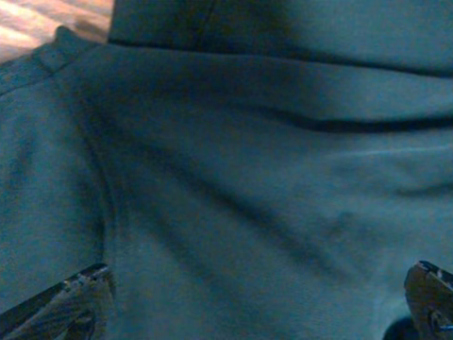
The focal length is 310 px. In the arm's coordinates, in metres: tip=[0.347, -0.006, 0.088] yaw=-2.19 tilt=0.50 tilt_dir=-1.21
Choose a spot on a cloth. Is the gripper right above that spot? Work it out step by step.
Cloth: pixel (264, 151)
Spot straight below the gripper: (213, 217)
Error right in the image ≈ 0.032 m
Error up in the image ≈ 0.041 m
Image right, in the arm's axes = (cos(yaw), sin(yaw)) = (cos(-2.19), sin(-2.19)) = (-0.580, -0.814)
Image up, in the arm's axes = (-sin(yaw), cos(yaw)) = (0.814, -0.580)
Move = error right × image right + error up × image up = 0.032 × (-0.580, -0.814) + 0.041 × (0.814, -0.580) = (0.015, -0.050) m
Target = tip + move = (0.347, -0.006) + (0.015, -0.050) = (0.362, -0.056) m
Length of the move = √(0.015² + (-0.050)²) = 0.052 m
Lined up (within 0.02 m)? 0.052 ≥ 0.02, so no
